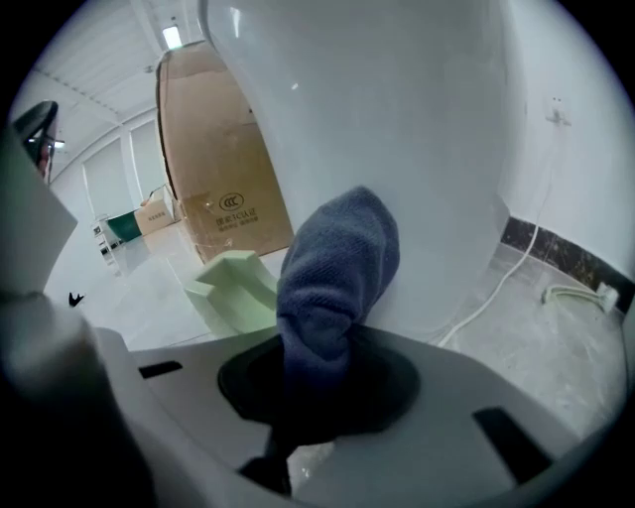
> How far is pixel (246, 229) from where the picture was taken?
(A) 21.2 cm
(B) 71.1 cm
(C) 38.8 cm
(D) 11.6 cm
(C)
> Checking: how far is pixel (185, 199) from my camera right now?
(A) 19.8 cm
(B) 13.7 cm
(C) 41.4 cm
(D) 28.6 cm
(D)
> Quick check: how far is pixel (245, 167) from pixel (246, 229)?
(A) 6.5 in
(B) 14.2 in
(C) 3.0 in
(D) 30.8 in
(A)
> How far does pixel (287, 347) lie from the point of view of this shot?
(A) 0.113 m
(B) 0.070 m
(B)
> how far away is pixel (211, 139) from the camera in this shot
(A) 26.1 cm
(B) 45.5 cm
(A)
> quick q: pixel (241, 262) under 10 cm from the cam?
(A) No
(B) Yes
(A)
